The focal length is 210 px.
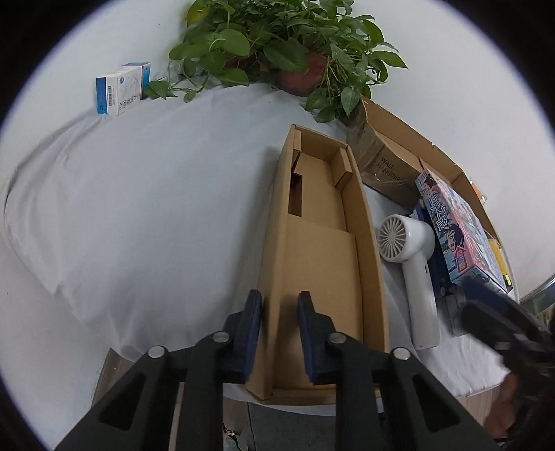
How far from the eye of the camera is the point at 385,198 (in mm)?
301

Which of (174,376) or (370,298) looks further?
(370,298)

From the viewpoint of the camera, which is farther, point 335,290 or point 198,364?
point 335,290

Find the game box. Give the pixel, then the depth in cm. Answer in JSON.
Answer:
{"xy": [454, 229], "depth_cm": 17.5}

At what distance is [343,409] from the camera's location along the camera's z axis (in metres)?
0.043

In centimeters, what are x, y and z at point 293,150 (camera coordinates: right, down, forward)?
(1.5, -9.0, 20.3)

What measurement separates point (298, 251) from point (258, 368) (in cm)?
8.8

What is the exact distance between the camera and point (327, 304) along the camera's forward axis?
13.9 cm

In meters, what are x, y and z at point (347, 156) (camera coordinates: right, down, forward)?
(0.083, -0.100, 0.236)

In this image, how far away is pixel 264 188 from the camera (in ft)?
0.763

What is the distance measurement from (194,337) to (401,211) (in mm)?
328

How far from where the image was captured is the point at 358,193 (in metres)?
0.201

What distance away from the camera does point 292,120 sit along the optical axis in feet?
1.192

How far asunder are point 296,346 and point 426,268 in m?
0.170

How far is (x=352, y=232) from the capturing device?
0.623 ft

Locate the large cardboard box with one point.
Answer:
[389,163]

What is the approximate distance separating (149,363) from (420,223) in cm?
26.1

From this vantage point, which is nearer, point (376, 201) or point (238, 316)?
point (238, 316)

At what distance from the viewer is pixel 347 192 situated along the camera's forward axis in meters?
0.221
